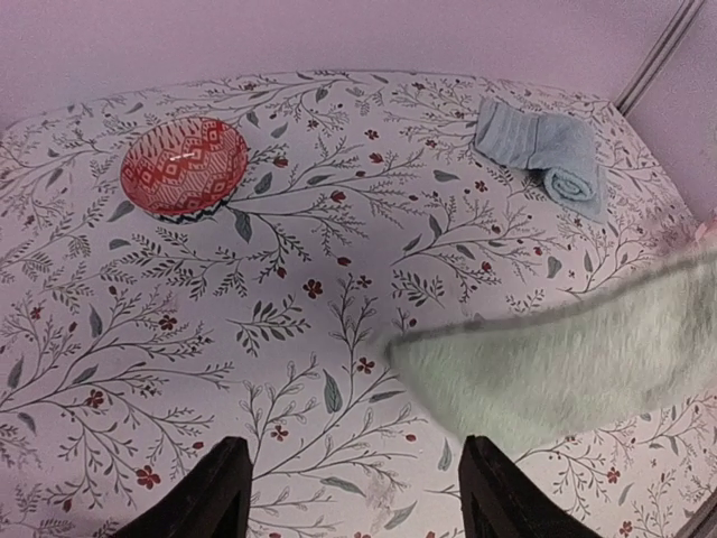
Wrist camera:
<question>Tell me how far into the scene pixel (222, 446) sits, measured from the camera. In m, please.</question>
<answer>0.084</answer>
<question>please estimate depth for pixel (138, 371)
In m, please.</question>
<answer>0.262</answer>
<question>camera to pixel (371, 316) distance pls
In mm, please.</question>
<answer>322</answer>
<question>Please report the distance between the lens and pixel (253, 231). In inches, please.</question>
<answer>13.5</answer>
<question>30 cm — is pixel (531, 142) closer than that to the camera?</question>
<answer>No.</answer>
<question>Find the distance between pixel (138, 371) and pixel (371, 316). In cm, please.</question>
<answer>19.9</answer>
